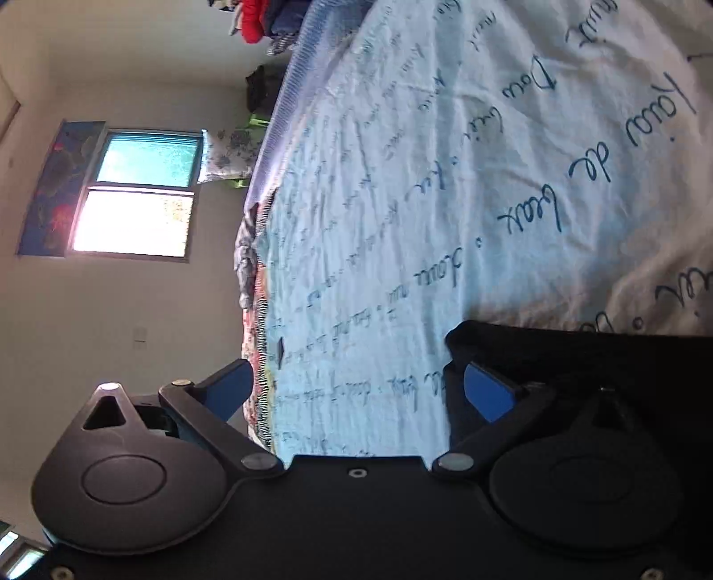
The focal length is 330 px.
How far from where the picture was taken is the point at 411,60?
29.0cm

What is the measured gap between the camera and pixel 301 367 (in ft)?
1.928

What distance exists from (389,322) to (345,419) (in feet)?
0.551

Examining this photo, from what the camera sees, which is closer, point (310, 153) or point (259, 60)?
point (310, 153)

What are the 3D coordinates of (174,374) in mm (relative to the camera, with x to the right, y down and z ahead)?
(-1244, 564, 1911)

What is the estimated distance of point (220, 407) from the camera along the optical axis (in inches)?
3.96

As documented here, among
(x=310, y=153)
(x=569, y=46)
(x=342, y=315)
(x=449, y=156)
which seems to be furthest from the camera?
(x=310, y=153)

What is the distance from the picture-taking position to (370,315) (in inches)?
14.17

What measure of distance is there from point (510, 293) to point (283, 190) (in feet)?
2.420

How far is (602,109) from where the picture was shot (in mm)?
118

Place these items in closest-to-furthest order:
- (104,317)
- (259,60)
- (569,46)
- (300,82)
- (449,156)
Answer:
(569,46) → (449,156) → (300,82) → (104,317) → (259,60)

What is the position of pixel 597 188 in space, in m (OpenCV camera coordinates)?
(0.118, -0.051, 0.130)

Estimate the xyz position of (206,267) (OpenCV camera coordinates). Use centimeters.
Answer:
(-108.4, -16.0, 216.2)

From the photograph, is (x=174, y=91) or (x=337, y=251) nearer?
(x=337, y=251)

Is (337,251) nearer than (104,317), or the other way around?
(337,251)

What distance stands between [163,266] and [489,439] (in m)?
2.425

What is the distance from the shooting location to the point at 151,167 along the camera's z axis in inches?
84.11

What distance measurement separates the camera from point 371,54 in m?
0.384

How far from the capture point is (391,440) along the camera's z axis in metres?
0.306

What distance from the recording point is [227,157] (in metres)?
2.121

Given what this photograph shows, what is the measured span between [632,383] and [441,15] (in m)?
0.341

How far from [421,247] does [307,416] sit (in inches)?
15.88

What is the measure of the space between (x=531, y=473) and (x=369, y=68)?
19.21 inches
